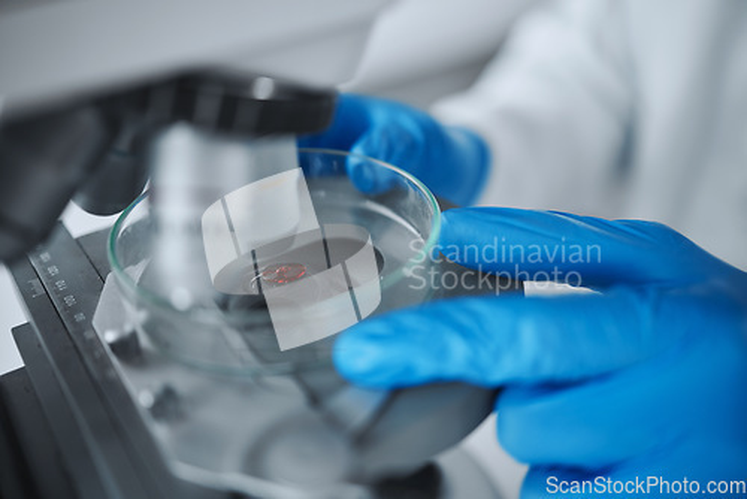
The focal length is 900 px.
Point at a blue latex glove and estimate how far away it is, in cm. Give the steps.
Position in the image: (407, 147)
Opposite edges: (299, 139), (486, 174)
Span in the image = √((486 - 299)² + (174 - 139)²) = 190 px
Actual span ≈ 7.7 cm
Distance = focal length × actual span / span in the image = 900 × 7.7 / 190 = 36.5 cm
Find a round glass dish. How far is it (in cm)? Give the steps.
Position in the image: (275, 263)
Opposite edges: (126, 305), (439, 218)
Span in the image = √((439 - 126)² + (305 - 218)²) = 325 px
Actual span ≈ 9.0 cm
Distance = focal length × actual span / span in the image = 900 × 9.0 / 325 = 24.9 cm
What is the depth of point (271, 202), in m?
0.254
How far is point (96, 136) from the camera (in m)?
0.193
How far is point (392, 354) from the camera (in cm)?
21.3
